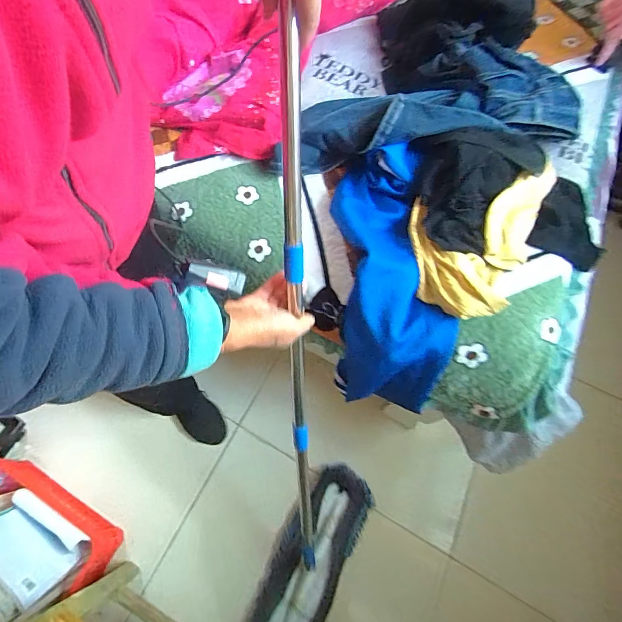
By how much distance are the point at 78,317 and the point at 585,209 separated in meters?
0.916

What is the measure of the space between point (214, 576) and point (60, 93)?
1.063 meters

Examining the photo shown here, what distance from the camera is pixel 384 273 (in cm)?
61.7

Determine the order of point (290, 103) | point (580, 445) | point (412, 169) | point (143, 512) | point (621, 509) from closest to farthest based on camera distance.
point (290, 103), point (412, 169), point (143, 512), point (621, 509), point (580, 445)

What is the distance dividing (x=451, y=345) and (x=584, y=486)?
94.4 cm

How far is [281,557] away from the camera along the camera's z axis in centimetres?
95.0

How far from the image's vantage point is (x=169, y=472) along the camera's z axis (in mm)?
1022

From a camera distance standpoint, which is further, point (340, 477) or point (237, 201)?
point (340, 477)

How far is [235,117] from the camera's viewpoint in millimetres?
725

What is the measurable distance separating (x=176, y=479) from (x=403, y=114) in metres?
1.023

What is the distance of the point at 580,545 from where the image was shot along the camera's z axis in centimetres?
117.2

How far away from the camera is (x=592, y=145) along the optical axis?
0.877 m

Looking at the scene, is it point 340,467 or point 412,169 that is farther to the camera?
point 340,467

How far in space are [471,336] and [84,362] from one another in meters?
0.566

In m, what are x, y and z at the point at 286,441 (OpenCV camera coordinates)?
(-0.073, 0.344, 1.050)

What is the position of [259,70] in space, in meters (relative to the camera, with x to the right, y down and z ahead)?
(-0.109, -0.502, 0.727)

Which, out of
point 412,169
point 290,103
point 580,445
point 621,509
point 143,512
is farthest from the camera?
point 580,445

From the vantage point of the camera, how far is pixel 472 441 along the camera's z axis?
2.522 feet

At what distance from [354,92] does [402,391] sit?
0.718m

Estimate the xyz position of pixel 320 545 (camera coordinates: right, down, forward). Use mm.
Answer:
(15, 537, 941)

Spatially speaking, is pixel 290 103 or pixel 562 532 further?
pixel 562 532

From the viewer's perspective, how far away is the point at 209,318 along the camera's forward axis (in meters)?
0.369

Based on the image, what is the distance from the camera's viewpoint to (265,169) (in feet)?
2.409
